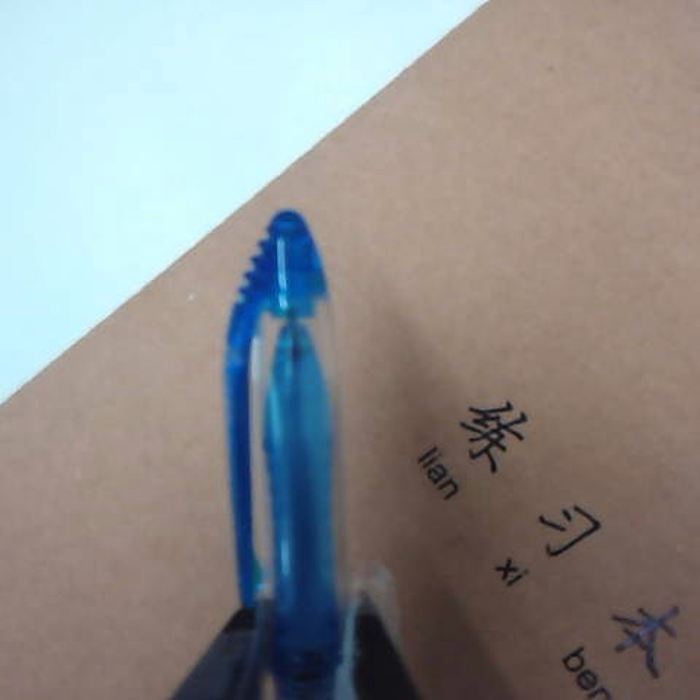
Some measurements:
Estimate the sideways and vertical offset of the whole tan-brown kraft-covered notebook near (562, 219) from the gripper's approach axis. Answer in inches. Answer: 1.9 to the right, 1.3 up
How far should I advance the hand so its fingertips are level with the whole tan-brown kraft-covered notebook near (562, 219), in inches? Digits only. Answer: 2.6
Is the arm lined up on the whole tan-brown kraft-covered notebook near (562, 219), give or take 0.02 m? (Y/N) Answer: N
